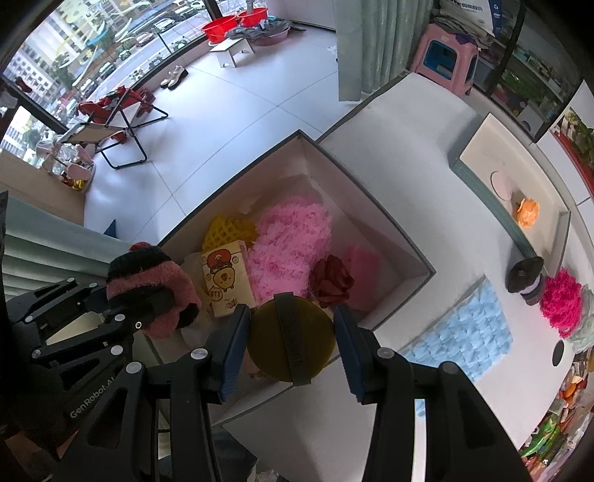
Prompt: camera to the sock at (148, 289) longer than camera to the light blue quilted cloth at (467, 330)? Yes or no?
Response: no

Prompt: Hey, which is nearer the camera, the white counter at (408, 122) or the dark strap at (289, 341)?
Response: Depth-wise, of the white counter at (408, 122) and the dark strap at (289, 341), the nearer is the dark strap.

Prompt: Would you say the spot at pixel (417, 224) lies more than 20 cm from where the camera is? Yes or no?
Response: yes

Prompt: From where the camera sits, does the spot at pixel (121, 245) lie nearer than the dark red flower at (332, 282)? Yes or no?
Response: no

